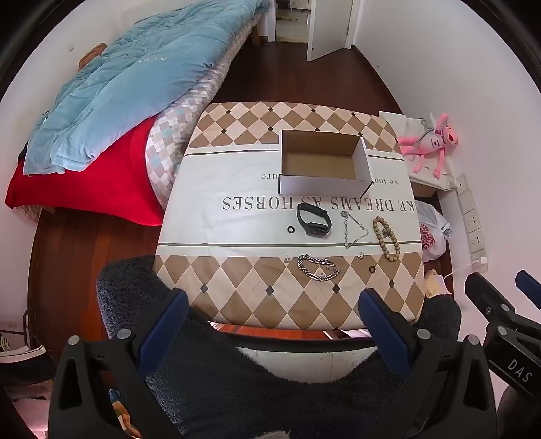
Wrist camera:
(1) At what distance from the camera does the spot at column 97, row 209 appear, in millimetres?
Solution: About 640 millimetres from the camera.
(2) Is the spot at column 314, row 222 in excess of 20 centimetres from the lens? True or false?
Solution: true
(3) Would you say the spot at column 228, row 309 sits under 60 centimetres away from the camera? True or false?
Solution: true
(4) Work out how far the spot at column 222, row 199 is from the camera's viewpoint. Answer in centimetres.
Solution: About 41.8 centimetres from the camera.
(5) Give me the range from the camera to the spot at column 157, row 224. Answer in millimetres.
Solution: It's roughly 670 millimetres from the lens.
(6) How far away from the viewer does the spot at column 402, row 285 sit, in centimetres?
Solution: It's 35.2 centimetres away.
